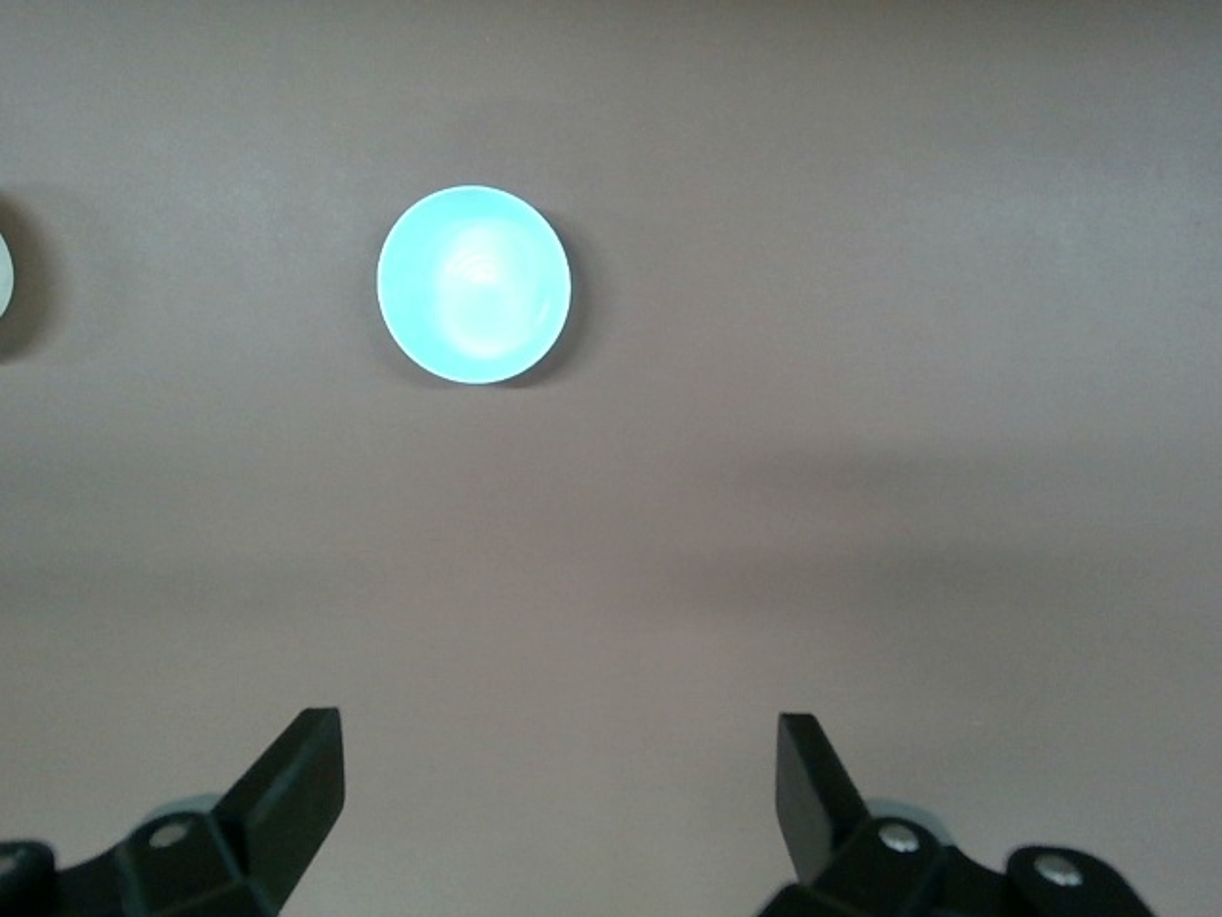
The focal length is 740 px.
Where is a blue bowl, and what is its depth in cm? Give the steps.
Location: (476, 287)
Edges: (474, 186), (474, 383)
Size in the image = 383 - 186 = 197 px
Real size ≈ 12.2 cm
Distance from the camera = focal length * real size / size in the image = 740 * 12.2 / 197 = 45.8 cm
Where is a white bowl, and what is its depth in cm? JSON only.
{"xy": [6, 279], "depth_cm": 48.9}
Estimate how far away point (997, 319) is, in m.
0.505
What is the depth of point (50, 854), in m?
0.113
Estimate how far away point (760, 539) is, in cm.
53.2
